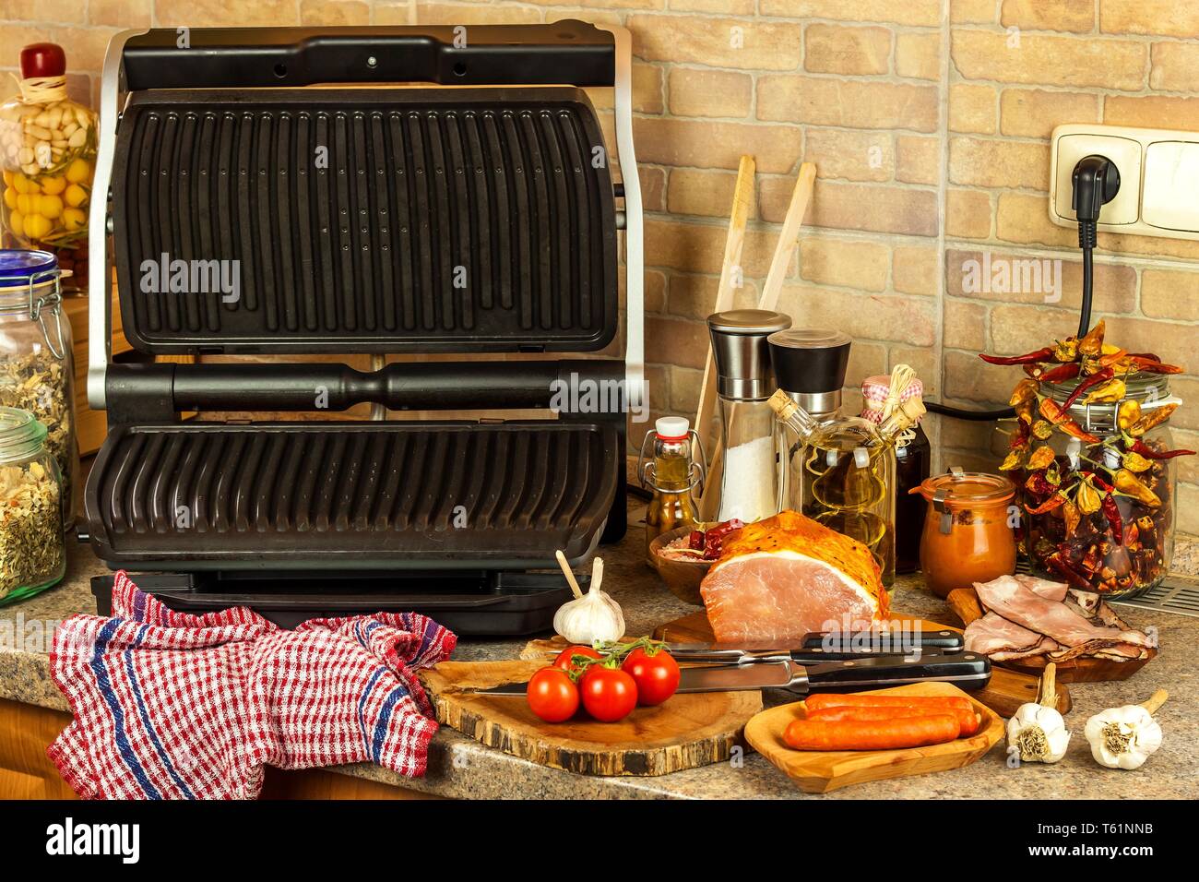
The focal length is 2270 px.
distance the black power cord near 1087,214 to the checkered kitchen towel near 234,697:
0.6 m
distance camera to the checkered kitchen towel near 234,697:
1.3 m
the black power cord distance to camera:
1.5 m
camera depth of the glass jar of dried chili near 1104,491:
1.4 m
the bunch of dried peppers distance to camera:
1.4 m
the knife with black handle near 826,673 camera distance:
1.3 m
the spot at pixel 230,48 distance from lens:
1.5 m
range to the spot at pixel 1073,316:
1.5 m
